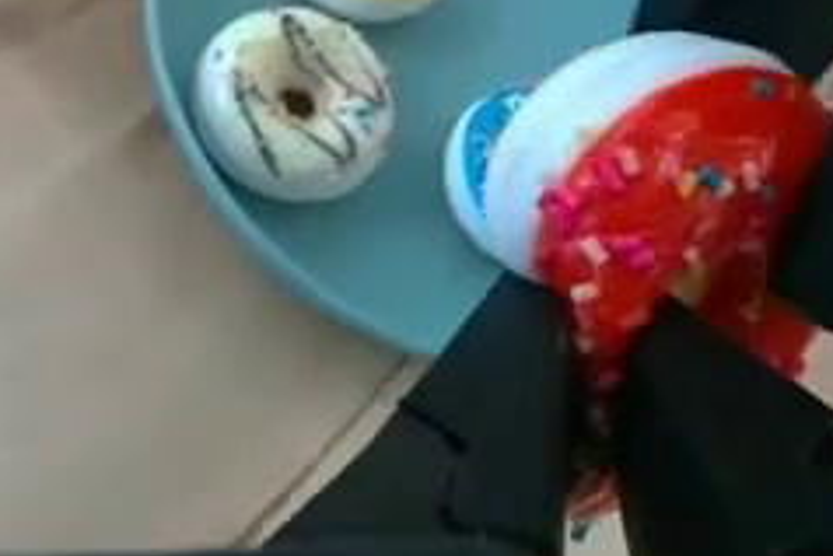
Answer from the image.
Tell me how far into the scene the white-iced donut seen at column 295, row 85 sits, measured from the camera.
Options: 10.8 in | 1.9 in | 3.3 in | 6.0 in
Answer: 10.8 in
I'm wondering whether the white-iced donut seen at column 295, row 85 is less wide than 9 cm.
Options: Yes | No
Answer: Yes
